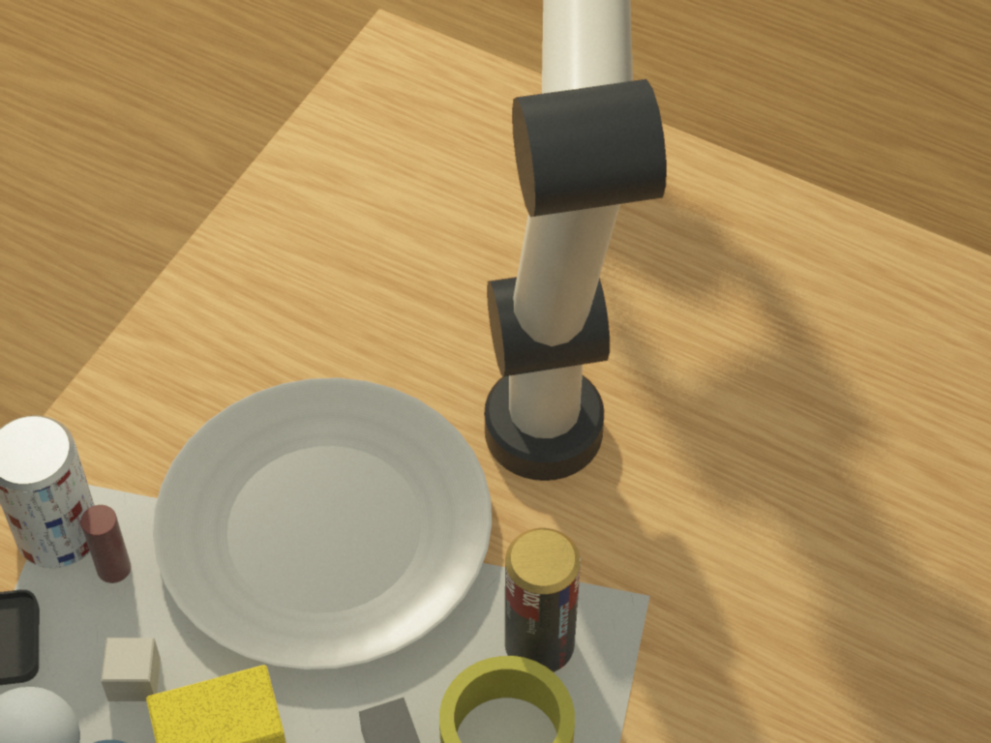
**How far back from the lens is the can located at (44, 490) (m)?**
1.45 meters

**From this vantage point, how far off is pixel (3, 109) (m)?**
2.70 meters

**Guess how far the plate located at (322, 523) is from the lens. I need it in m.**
1.56 meters

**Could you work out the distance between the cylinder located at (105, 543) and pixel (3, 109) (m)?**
1.36 meters

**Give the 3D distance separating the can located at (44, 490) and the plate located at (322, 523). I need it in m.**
0.23 meters

